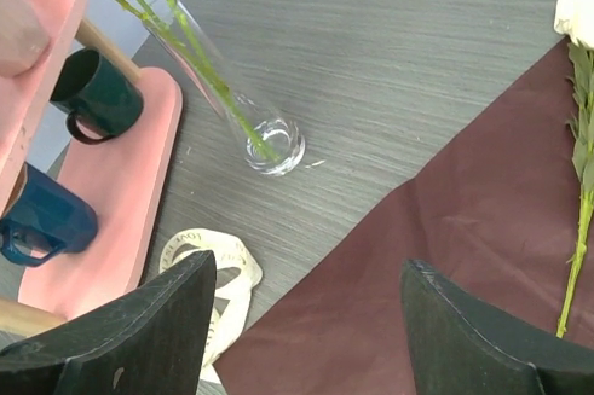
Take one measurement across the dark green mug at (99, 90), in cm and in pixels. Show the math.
Real span ≈ 9.2 cm
Endpoints: (66, 121), (121, 72)
Span in pixels = √((121 - 66)² + (121 - 72)²) = 74 px
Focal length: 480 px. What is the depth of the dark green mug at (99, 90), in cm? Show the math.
Depth = focal length × real span / span in pixels = 480 × 9.2 / 74 = 59.7 cm
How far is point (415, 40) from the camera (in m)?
0.534
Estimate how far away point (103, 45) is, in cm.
59.9
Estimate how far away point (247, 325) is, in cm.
45.8
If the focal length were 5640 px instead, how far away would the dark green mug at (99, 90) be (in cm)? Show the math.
Depth = focal length × real span / span in pixels = 5640 × 9.2 / 74 = 701.2 cm
